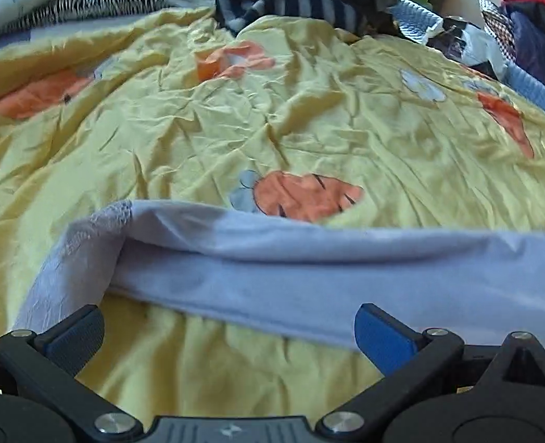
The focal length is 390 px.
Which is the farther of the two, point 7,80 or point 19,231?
point 7,80

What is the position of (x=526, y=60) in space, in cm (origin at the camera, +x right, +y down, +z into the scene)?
(96.0, -58.2, 113.2)

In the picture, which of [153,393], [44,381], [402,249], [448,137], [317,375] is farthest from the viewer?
[448,137]

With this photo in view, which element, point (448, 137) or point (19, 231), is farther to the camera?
point (448, 137)

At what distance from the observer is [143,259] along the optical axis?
0.194 meters

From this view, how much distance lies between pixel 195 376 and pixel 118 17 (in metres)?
0.630

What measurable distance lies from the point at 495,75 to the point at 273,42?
1.598 feet

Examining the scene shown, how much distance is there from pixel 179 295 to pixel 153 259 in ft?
0.080

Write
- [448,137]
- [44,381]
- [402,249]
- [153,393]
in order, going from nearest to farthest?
[44,381]
[153,393]
[402,249]
[448,137]

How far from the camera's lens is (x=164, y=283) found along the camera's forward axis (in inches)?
7.54

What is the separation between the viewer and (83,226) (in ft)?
0.547

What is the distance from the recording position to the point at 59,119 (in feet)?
0.957

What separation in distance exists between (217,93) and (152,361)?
243 millimetres

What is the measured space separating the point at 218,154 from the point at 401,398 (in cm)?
23.9

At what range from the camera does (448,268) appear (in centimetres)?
23.7

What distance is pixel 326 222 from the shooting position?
256mm

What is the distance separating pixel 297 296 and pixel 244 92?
21.6 centimetres

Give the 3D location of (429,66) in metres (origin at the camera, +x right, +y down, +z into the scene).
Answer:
(0.246, -0.234, 0.532)

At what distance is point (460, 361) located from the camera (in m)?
0.081

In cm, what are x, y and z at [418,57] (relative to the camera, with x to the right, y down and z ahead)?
(23.8, -25.8, 55.2)

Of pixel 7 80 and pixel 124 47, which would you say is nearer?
pixel 7 80

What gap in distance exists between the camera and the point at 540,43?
3.560 feet

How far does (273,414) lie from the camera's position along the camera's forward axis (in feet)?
0.541
